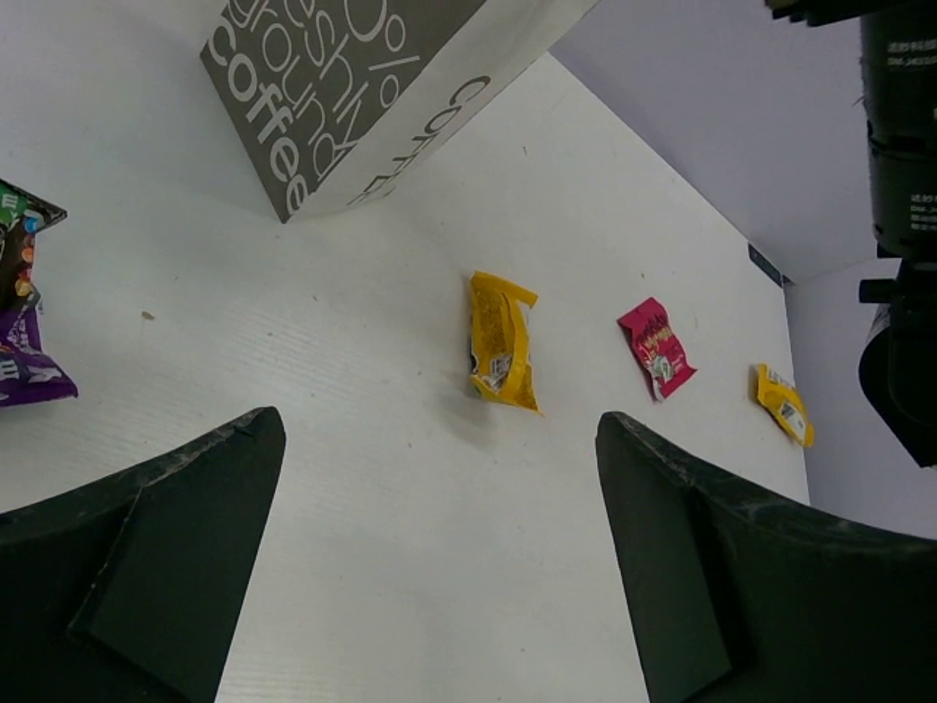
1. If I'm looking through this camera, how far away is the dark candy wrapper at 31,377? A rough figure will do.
About 0.26 m.
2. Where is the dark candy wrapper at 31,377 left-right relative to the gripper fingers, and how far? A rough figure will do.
Left: 0.19 m.
